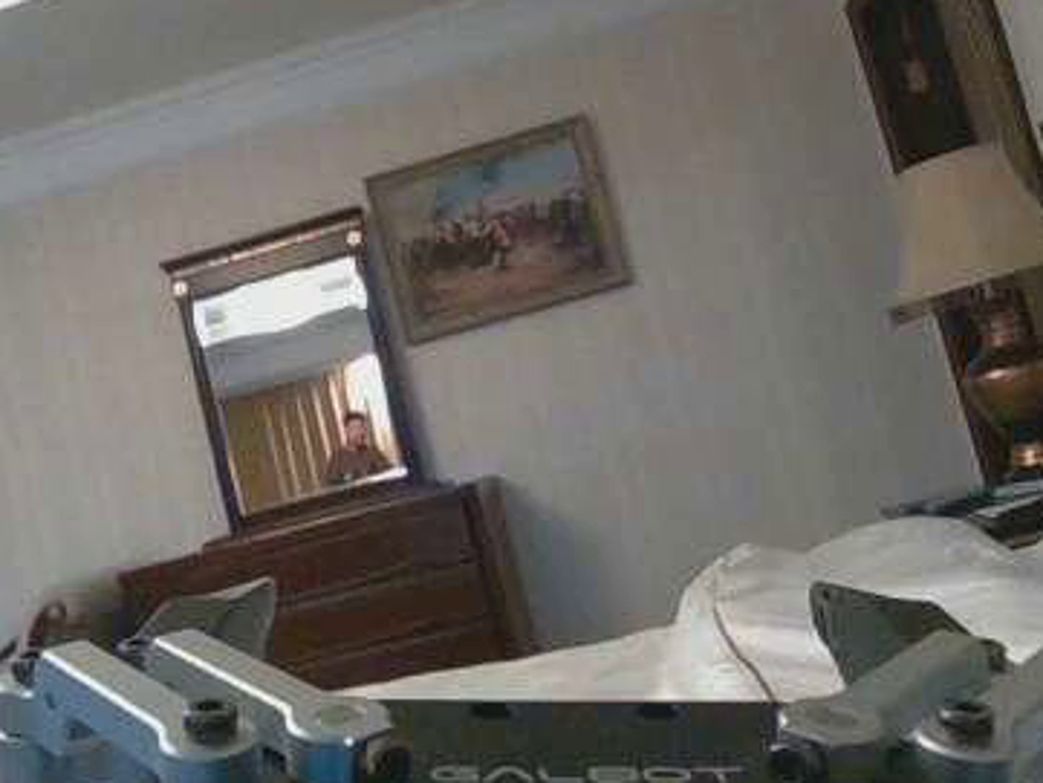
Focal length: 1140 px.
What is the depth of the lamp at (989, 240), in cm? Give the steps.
Actual span: about 57.8 cm
Edges: (986, 416), (992, 145)
Span in pixels = sqrt((992 - 986)^2 + (416 - 145)^2) = 271 px
Depth = focal length * actual span / span in pixels = 1140 * 57.8 / 271 = 243.1 cm
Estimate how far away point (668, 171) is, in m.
3.781
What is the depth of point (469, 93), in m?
3.880
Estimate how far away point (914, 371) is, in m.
3.636
